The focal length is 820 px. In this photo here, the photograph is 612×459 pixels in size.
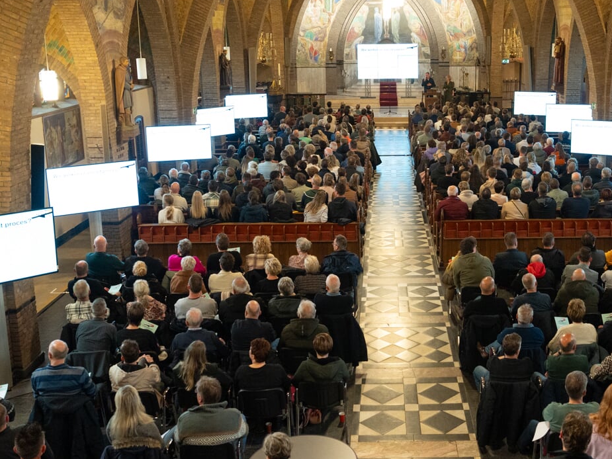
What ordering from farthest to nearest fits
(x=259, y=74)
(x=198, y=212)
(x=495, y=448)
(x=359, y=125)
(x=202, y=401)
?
(x=259, y=74) → (x=359, y=125) → (x=198, y=212) → (x=495, y=448) → (x=202, y=401)

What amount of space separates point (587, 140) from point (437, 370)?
7.24 m

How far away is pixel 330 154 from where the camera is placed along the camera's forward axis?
15.8 metres

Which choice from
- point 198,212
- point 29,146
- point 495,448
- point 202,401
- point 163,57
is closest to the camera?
point 202,401

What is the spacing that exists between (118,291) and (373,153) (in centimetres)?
1147

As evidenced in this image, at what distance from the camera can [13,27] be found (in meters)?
9.17

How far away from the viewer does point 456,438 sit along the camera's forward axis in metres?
7.83

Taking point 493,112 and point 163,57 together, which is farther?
point 493,112

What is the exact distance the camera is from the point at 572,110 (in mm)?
18024

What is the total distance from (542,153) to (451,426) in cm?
934

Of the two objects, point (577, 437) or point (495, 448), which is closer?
point (577, 437)

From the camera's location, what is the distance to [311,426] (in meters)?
8.18

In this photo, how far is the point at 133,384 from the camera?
704 centimetres

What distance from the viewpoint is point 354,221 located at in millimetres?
12410

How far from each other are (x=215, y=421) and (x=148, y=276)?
3.87m

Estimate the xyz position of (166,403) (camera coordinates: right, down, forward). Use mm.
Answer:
(-1250, 1574, 7829)

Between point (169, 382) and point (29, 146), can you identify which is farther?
point (29, 146)

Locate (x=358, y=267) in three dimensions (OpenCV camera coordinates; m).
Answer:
(0.64, 0.45, 9.90)

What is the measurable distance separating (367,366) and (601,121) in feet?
25.0

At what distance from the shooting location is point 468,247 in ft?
31.6

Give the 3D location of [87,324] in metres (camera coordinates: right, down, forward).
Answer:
(-1.97, 0.85, 7.84)

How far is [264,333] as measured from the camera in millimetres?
7881

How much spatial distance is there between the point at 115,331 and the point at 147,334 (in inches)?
11.4
